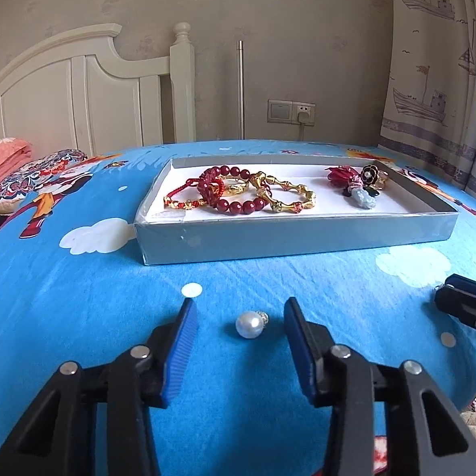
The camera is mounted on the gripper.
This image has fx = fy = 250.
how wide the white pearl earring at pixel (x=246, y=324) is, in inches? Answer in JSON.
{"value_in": 0.6}

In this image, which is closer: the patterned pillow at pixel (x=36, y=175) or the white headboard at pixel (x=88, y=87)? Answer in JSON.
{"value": "patterned pillow"}

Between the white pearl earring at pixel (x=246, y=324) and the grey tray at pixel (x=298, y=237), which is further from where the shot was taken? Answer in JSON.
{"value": "grey tray"}

